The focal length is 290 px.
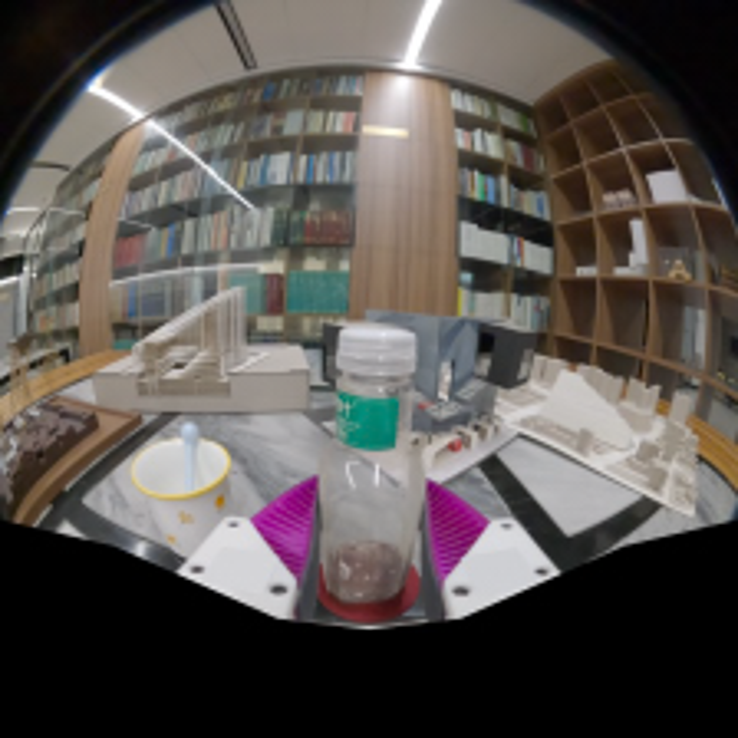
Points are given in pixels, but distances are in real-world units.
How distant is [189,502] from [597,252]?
7.839ft

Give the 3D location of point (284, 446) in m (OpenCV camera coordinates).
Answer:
(-0.133, 0.123, 0.428)

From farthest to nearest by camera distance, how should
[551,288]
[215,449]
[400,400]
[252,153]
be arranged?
1. [551,288]
2. [252,153]
3. [215,449]
4. [400,400]

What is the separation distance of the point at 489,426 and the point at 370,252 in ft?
5.589

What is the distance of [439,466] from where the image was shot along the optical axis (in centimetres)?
37.6

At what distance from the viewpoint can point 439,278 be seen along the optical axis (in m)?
1.927

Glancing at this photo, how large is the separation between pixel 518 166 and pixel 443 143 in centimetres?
71.9

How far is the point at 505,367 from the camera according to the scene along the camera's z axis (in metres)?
0.407

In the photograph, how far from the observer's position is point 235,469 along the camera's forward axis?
1.148ft

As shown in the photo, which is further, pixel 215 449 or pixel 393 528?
pixel 215 449

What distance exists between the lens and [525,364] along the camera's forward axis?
1.375 ft

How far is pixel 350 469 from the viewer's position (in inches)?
5.16

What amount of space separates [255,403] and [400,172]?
6.502ft

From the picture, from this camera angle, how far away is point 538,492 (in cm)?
31.0

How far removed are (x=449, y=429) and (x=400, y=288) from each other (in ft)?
5.397

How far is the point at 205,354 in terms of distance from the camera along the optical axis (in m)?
0.530

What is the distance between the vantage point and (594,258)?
1791mm

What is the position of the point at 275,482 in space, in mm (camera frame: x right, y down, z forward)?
(-120, 146, 334)

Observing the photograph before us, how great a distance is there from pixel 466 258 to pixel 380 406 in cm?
212.2

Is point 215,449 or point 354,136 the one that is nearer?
point 215,449

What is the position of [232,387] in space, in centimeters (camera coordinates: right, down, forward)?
(-27.0, 3.7, 52.2)

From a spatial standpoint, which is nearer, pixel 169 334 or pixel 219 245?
pixel 169 334

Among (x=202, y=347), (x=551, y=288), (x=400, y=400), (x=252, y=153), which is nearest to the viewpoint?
(x=400, y=400)
